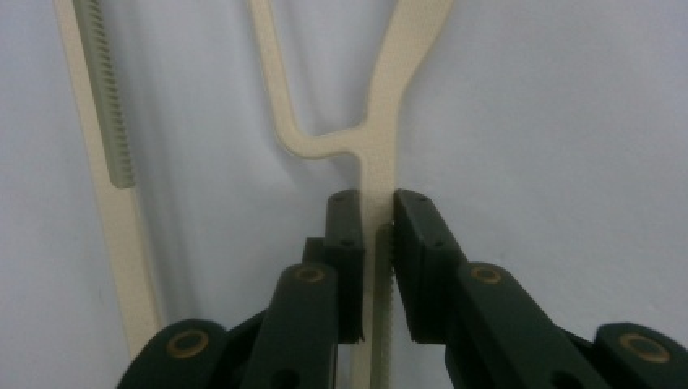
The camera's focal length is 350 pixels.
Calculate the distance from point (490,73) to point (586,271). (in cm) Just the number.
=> 7.7
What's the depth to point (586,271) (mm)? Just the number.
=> 124
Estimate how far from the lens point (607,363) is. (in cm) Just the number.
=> 5.3
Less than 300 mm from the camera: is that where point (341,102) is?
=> Yes
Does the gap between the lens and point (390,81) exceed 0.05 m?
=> Yes
